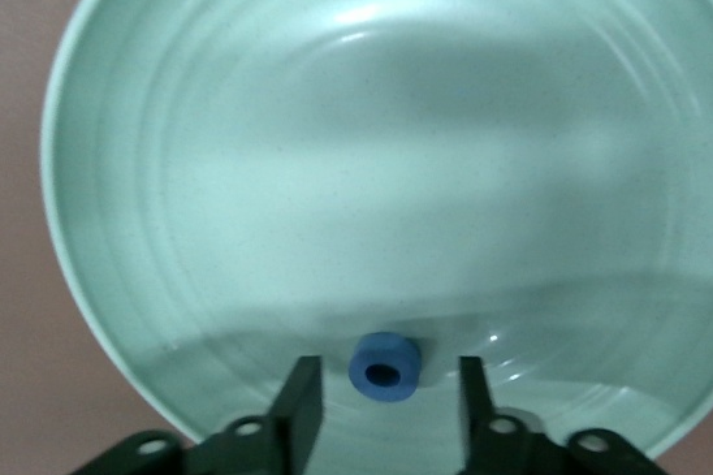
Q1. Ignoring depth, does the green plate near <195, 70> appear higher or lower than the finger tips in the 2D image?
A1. higher

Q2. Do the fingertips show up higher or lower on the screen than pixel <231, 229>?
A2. lower

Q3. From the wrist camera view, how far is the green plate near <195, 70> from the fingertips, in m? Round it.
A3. 0.11 m

